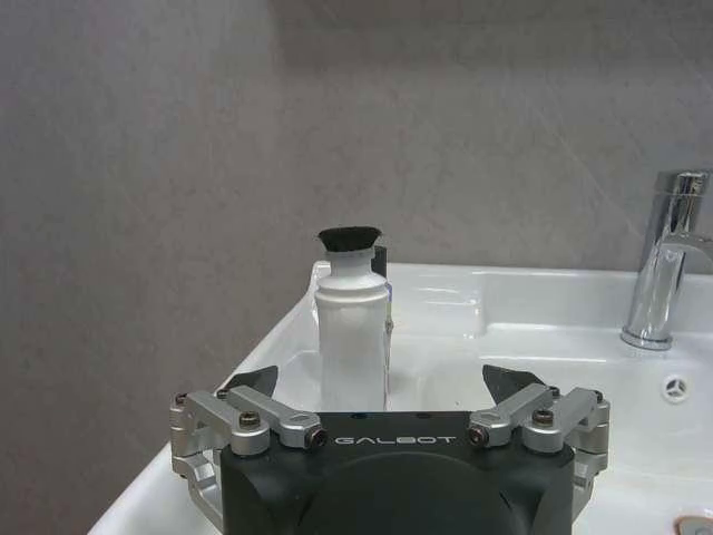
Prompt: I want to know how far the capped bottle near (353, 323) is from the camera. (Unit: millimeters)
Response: 222 millimeters from the camera.

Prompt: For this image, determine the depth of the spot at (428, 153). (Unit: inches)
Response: Estimated at 21.4 inches.

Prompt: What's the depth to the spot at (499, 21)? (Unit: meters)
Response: The depth is 0.505 meters.

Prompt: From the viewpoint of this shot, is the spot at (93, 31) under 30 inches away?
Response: Yes.

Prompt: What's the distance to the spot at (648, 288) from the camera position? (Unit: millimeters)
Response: Looks like 471 millimeters.

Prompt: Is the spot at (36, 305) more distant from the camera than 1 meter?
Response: No.

